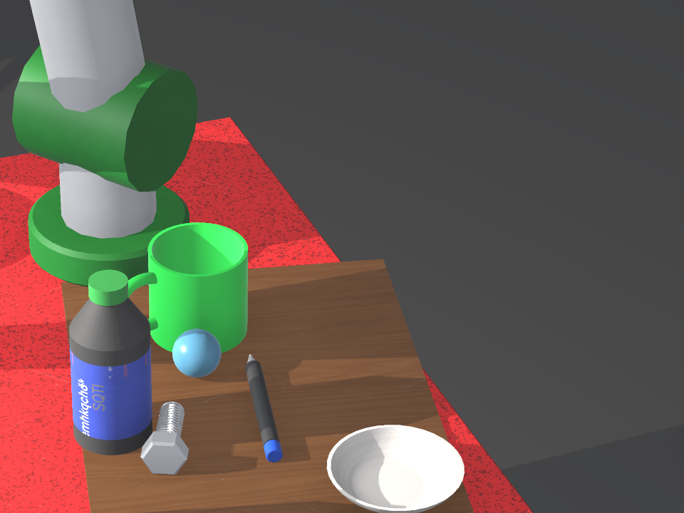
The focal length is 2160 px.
**Could you estimate how far the mug near column 197, row 293 is from the camera? A rough figure will do.**
1.8 m

**Let me know the depth of the ball near column 197, row 353. A rough figure will do.**
1.8 m

**Determine whether the bolt near column 166, row 442 is positioned at a distance of less than 0.79 m from the camera. (yes/no)**
no

**Which of these two is further from the camera: pixel column 400, row 94, the marker near column 263, row 410?**
pixel column 400, row 94

